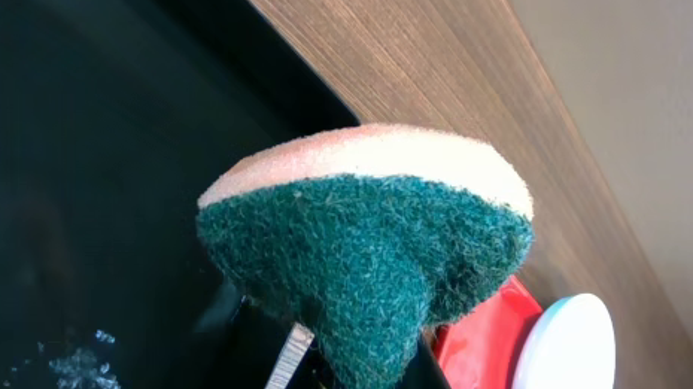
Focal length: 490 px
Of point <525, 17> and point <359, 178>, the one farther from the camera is point <525, 17>.
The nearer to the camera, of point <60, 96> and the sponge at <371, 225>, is the sponge at <371, 225>.
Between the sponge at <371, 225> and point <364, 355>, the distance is 2.1 cm.
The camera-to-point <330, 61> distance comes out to 30.1 cm.
